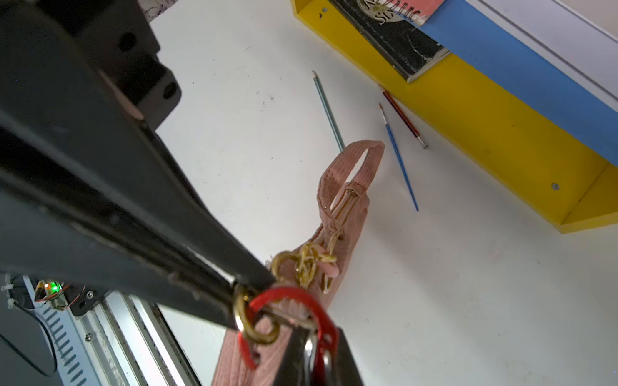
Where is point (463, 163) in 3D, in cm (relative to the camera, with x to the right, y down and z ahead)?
(21.6, -3.9, 38.8)

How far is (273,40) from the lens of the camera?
481 mm

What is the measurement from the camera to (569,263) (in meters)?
0.343

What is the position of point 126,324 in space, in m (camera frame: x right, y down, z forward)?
(-0.248, 0.166, 0.390)

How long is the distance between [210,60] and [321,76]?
20.2cm

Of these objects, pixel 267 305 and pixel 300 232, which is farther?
pixel 300 232

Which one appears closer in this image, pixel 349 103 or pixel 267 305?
pixel 267 305

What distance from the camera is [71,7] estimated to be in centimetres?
7.7

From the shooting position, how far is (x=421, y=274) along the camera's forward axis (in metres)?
0.360

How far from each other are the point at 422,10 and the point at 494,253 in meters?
0.284

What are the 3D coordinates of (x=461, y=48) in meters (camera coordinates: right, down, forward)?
(0.155, -0.137, 0.277)

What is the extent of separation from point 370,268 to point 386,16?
1.178ft

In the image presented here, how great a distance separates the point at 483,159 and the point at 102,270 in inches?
16.79

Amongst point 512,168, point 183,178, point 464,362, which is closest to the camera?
point 183,178

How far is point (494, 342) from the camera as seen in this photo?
1.092ft

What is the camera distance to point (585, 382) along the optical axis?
1.027 ft

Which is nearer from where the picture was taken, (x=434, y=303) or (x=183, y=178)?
(x=183, y=178)

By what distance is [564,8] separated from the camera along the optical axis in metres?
0.227

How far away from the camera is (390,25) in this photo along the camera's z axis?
426mm

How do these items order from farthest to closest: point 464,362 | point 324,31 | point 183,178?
point 324,31
point 464,362
point 183,178

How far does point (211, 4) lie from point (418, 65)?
39.8 centimetres

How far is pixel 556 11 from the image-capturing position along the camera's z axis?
23.4 centimetres

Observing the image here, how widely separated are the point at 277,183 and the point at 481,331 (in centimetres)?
31.1
